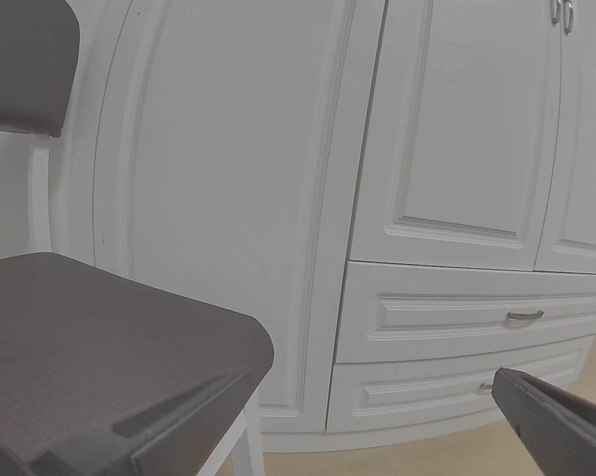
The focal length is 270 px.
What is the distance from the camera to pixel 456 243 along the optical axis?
397 mm

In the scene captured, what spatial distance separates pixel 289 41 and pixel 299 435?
69.5 cm

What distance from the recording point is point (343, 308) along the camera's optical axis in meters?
0.415

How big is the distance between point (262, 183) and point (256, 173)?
16 mm

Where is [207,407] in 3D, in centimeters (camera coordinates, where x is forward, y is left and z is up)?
(7.1, 2.8, -4.8)

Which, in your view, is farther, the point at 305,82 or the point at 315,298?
the point at 315,298

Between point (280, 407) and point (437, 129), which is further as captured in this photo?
point (280, 407)

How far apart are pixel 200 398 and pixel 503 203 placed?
512 mm

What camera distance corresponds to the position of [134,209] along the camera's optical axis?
38.9 cm

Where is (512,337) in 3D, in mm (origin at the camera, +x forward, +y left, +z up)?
(432, -441, -218)

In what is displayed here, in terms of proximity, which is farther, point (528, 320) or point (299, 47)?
point (528, 320)

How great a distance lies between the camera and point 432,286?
16.02 inches

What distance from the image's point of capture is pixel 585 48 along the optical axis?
1.006 ft

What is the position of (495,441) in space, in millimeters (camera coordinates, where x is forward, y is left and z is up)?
(448, -454, -522)

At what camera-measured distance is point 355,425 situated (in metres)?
0.471

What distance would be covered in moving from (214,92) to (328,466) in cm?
70.7

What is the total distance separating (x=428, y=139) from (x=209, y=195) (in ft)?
1.098

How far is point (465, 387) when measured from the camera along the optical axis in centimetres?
46.2

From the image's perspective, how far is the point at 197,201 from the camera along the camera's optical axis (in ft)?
1.268

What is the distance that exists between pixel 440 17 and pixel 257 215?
43.5 centimetres

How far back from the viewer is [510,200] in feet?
1.263
